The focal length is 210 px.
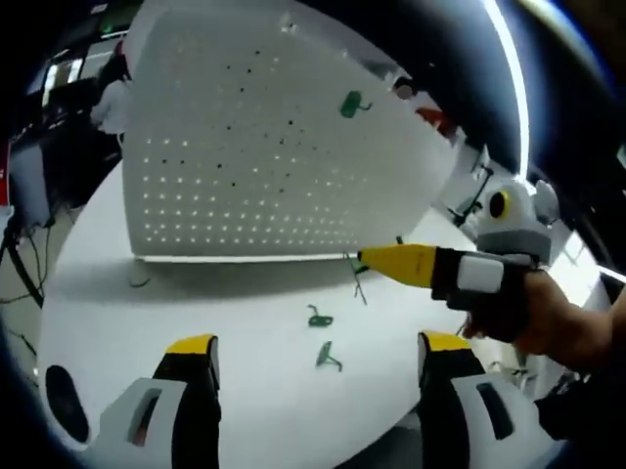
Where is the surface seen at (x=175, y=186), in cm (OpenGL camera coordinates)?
(-18.9, 7.2, -22.7)

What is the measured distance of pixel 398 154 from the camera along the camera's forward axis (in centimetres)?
36.9

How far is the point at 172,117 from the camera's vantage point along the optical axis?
6.62 inches

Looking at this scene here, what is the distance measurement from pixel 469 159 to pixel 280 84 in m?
5.412

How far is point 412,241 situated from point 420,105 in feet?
12.361

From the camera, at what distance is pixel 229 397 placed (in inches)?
7.17

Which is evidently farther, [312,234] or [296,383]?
[312,234]

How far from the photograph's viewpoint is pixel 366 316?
389mm

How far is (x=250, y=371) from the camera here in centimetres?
22.4

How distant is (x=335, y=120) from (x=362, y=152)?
8.5 cm

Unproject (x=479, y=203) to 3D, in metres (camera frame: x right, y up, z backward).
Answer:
(3.672, 0.801, -3.560)

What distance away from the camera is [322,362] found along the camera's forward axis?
10.74 inches

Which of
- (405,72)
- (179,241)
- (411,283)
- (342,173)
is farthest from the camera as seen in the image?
(405,72)

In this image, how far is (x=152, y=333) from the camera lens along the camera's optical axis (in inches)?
7.60

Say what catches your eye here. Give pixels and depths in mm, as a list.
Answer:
- white perforated mounting plate (264, 137): 245 mm

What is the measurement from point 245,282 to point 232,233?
0.291 ft

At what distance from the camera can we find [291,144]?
0.882 ft

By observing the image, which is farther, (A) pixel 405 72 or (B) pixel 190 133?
(A) pixel 405 72
